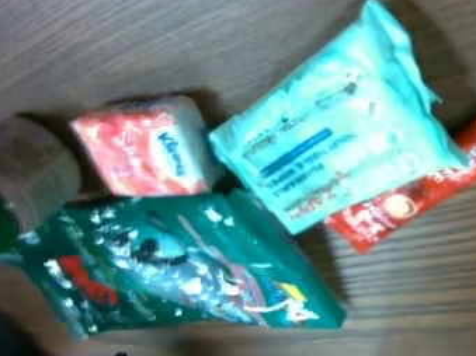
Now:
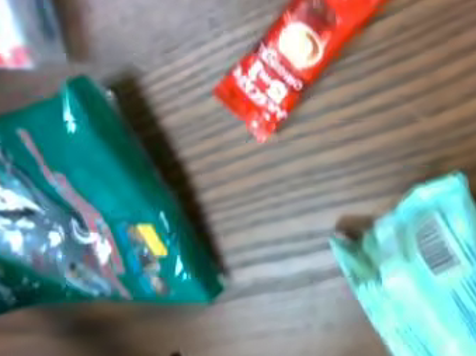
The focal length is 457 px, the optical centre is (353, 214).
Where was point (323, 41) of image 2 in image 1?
[418, 205]
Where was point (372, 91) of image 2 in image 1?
[450, 231]
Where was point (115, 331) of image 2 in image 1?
[219, 350]
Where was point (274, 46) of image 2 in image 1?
[379, 206]
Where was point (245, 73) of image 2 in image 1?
[353, 215]
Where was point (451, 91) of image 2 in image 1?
out of view
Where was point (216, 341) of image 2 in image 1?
out of view
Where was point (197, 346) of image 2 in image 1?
out of view
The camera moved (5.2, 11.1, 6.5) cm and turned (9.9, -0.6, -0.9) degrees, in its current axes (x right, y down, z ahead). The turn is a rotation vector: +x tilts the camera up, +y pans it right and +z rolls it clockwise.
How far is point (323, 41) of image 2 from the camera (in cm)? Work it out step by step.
Same point in image 1: (418, 205)
Lens distortion: small
With the camera's turn undone = (418, 205) rotated by (-9.9, 0.6, 0.9) degrees = (423, 286)
Parallax in y = 286 - 41 = 245 px
Pixels from centre = 286 - 214 = 72 px
Depth = (focal length * move down - pixels from centre * move ahead) / parallax = (457 * 11.1 - 72 * 6.5) / 245 = (5072.7 - 468) / 245 = 4604.7 / 245 = 18.8 cm
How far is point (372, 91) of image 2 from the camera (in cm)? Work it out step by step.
Same point in image 1: (450, 231)
Lens distortion: small
With the camera's turn undone = (450, 231) rotated by (-9.9, 0.6, 0.9) degrees = (456, 313)
Parallax in y = 313 - 91 = 222 px
Pixels from centre = 313 - 214 = 99 px
Depth = (focal length * move down - pixels from centre * move ahead) / parallax = (457 * 11.1 - 99 * 6.5) / 222 = (5072.7 - 643.5) / 222 = 4429.2 / 222 = 20.0 cm
